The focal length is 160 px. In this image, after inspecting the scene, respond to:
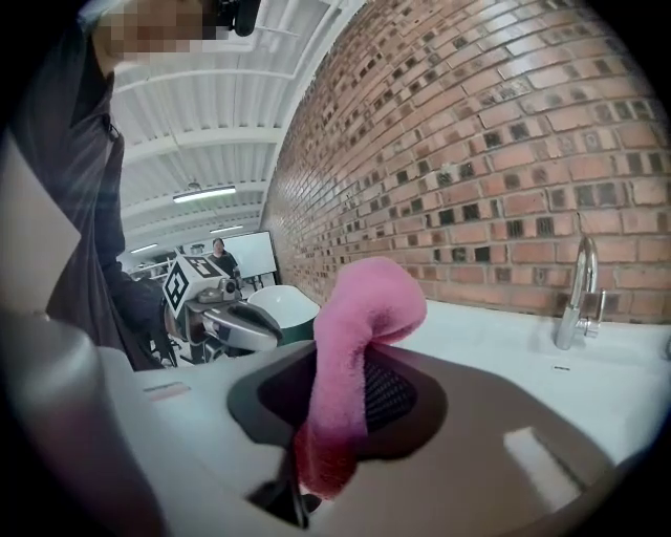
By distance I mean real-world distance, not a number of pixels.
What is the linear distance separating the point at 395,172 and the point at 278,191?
203.3cm

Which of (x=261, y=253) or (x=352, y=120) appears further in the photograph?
(x=261, y=253)

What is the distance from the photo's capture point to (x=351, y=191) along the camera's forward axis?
79.2 centimetres

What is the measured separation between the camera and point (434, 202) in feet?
1.489

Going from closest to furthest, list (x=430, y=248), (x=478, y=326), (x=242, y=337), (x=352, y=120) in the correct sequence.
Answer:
1. (x=242, y=337)
2. (x=478, y=326)
3. (x=430, y=248)
4. (x=352, y=120)

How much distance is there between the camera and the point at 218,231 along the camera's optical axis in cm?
417.7

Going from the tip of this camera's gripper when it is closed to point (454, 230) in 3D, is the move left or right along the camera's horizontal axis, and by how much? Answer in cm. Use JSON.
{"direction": "right", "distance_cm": 36.6}

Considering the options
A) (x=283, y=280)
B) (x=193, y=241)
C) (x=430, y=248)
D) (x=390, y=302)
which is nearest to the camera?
(x=390, y=302)

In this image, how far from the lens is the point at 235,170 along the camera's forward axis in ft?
8.165

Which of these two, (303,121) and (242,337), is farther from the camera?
(303,121)

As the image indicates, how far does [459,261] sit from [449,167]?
294mm

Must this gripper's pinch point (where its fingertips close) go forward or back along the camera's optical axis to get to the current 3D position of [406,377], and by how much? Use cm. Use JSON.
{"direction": "back", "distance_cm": 4.7}

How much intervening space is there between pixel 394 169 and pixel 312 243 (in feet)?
3.168

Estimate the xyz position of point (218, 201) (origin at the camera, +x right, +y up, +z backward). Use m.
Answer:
(-3.162, 1.667, -3.452)

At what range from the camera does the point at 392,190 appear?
0.580 meters

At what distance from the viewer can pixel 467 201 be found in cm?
36.6

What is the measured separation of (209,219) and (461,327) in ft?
18.505

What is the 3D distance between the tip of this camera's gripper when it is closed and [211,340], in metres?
0.200

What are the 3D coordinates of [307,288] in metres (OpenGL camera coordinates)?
(-0.350, -0.278, -1.793)

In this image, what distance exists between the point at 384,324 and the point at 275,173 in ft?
8.775

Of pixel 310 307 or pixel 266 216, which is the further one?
pixel 266 216

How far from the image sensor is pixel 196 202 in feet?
10.178

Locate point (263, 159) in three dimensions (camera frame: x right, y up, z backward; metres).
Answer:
(-1.366, 1.928, -2.444)

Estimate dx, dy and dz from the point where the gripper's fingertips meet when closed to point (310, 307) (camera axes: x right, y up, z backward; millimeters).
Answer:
(-275, -394, -1491)

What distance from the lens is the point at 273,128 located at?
1.668 m

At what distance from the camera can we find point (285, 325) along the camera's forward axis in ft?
4.378

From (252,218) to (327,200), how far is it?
4.413m
